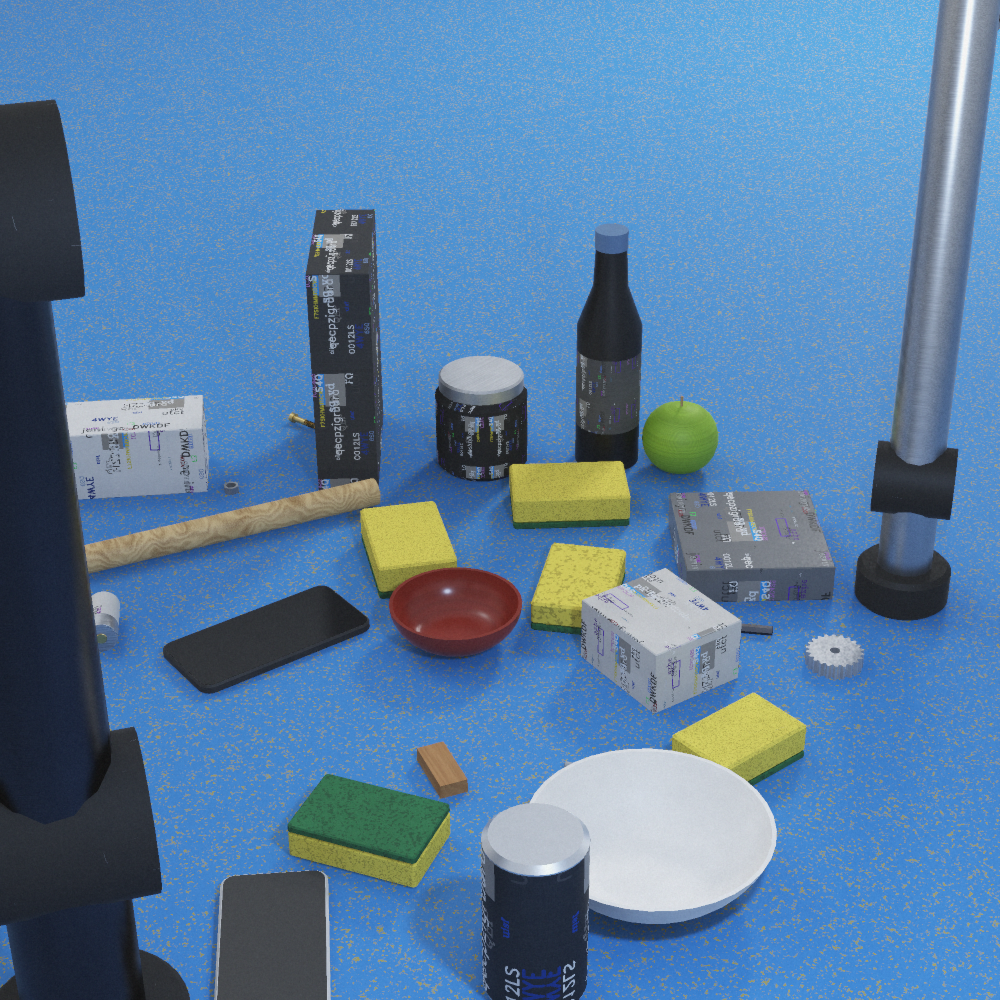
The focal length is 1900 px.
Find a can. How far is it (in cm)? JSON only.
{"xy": [535, 904], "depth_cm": 112.9}
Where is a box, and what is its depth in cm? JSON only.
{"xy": [751, 545], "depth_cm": 160.5}
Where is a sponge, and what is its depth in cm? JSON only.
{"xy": [369, 830], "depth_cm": 129.4}
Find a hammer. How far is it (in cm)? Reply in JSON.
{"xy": [231, 525], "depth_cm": 166.6}
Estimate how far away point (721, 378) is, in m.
1.956
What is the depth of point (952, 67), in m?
1.418
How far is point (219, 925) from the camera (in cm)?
124.3
